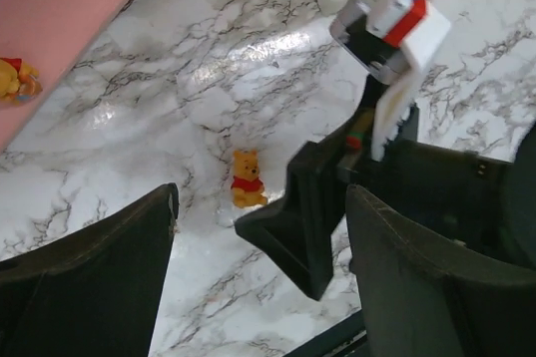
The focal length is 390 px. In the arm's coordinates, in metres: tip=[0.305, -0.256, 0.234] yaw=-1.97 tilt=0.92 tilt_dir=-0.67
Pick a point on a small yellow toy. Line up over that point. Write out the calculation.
Small yellow toy: pixel (9, 79)
Spot straight below the gripper: (188, 164)
Offset right in the picture ≈ -0.122 m
Offset up in the picture ≈ 0.061 m
Picture right, in the arm's axes = (cos(yaw), sin(yaw)) = (cos(-1.97), sin(-1.97)) = (-0.389, -0.921)
Picture up, in the arm's axes = (-sin(yaw), cos(yaw)) = (0.921, -0.389)
Move = offset right · picture right + offset up · picture up = -0.122 · (-0.389, -0.921) + 0.061 · (0.921, -0.389) = (0.104, 0.089) m
Target = tip + move = (0.305, -0.256) + (0.104, 0.089) = (0.409, -0.167) m
Length of the move = √(0.104² + 0.089²) = 0.137 m
Already lined up (within 0.02 m)? 0.137 ≥ 0.02, so no
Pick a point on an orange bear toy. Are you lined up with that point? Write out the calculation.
Orange bear toy: pixel (247, 187)
Spot straight below the gripper: (188, 164)
Offset right in the picture ≈ 0.048 m
Offset up in the picture ≈ -0.020 m
Picture right, in the arm's axes = (cos(yaw), sin(yaw)) = (cos(-1.97), sin(-1.97)) = (-0.389, -0.921)
Picture up, in the arm's axes = (-sin(yaw), cos(yaw)) = (0.921, -0.389)
Move = offset right · picture right + offset up · picture up = 0.048 · (-0.389, -0.921) + (-0.020) · (0.921, -0.389) = (-0.037, -0.036) m
Target = tip + move = (0.305, -0.256) + (-0.037, -0.036) = (0.268, -0.292) m
Length of the move = √((-0.037)² + (-0.036)²) = 0.052 m
Lined up (within 0.02 m)? 0.052 ≥ 0.02, so no
